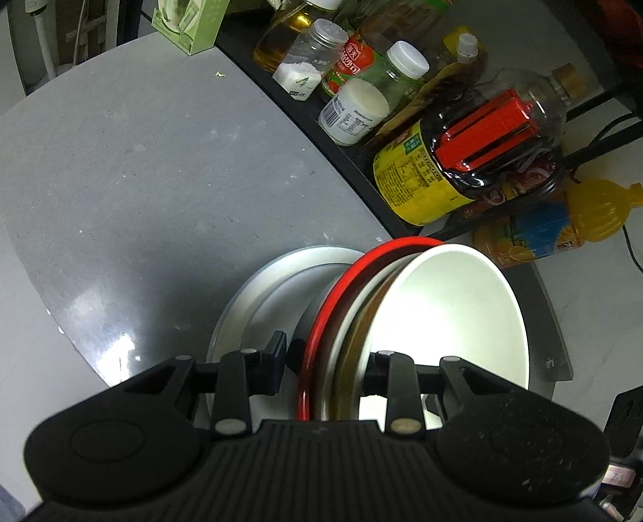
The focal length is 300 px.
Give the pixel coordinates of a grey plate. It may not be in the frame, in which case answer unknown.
x=261, y=289
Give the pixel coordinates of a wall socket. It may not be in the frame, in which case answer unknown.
unknown
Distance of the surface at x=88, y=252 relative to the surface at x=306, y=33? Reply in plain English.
The surface at x=306, y=33 and the surface at x=88, y=252 are 26.4 centimetres apart.
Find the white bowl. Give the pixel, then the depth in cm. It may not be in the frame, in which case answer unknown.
x=454, y=313, 19.7 centimetres
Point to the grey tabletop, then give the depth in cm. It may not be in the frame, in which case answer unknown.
x=133, y=169, 20.0 centimetres
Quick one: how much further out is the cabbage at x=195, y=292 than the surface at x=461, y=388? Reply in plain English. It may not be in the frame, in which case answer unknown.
unknown
